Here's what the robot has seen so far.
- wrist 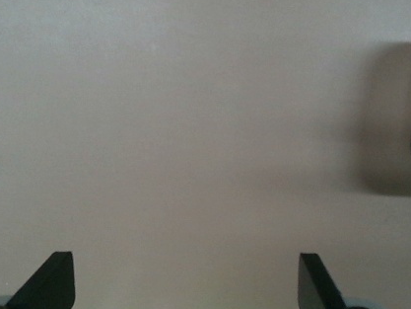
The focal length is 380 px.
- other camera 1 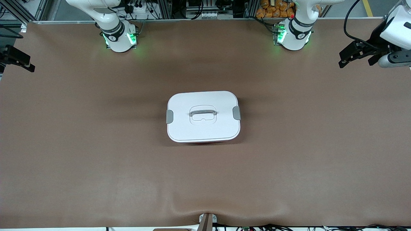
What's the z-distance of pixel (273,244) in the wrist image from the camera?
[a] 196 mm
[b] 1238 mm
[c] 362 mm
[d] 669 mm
[d] 669 mm
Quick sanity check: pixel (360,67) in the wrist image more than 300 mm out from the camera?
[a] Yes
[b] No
[a] Yes
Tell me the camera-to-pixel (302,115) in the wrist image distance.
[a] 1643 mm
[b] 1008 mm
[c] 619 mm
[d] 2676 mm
[c] 619 mm
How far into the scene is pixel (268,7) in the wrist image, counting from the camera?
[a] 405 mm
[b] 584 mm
[b] 584 mm
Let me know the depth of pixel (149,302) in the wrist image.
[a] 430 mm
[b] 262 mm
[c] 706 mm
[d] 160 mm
[c] 706 mm
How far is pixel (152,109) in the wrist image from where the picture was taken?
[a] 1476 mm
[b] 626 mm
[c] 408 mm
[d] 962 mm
[b] 626 mm
